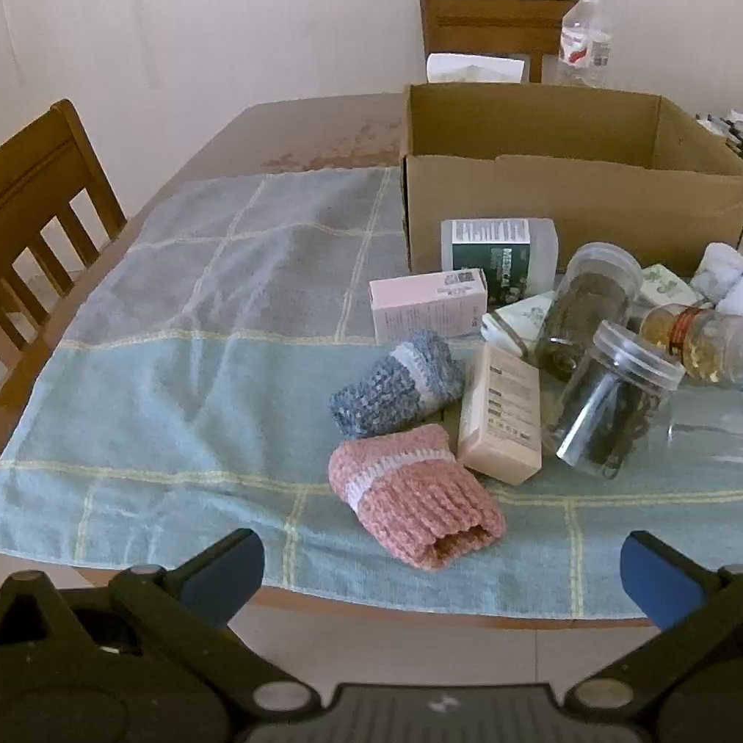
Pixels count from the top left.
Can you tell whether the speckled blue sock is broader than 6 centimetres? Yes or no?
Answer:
no
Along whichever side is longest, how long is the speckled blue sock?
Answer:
7.4 centimetres
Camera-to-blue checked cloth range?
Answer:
33.2 centimetres
